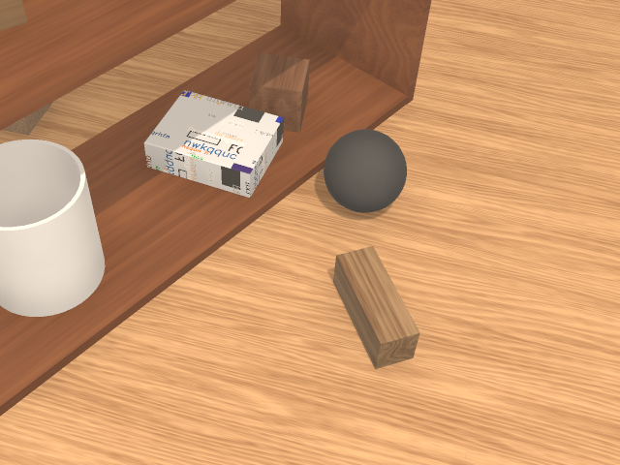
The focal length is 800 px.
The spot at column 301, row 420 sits 53 cm from the camera.
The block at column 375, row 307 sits 55 cm from the camera.
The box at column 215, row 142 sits 65 cm from the camera.
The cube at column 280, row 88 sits 67 cm from the camera.
